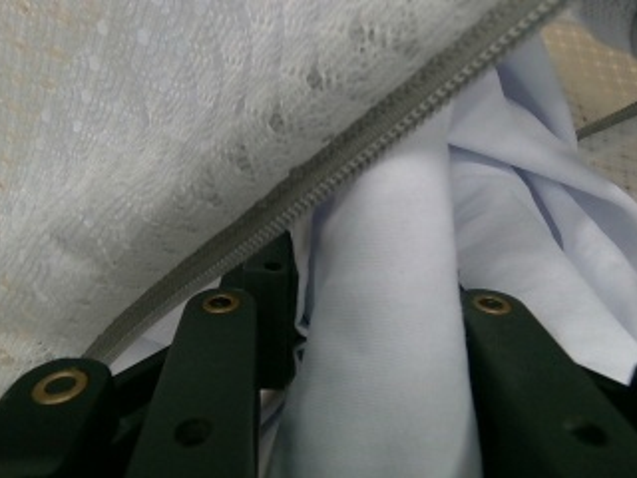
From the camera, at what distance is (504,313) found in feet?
0.238

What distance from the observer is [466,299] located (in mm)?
77

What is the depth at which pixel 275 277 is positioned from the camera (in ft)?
0.270

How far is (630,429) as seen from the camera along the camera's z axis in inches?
1.95

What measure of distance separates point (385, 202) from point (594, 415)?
0.127 feet

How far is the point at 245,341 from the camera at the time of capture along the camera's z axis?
2.57 inches

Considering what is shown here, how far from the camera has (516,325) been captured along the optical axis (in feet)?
0.227

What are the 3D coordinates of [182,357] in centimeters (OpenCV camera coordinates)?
(-1.9, 1.7, 6.0)

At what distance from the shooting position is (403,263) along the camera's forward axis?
0.215 ft

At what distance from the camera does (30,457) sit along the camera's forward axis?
0.047m

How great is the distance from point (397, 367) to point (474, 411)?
1.4cm

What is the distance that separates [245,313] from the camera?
0.238 feet

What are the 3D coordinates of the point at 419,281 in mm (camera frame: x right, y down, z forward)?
(15, 6, 64)

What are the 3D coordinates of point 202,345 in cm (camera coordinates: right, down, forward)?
(-1.7, 1.6, 6.3)

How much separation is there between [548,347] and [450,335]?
15 mm

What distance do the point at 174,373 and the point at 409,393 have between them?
0.031m

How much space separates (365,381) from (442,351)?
0.038ft
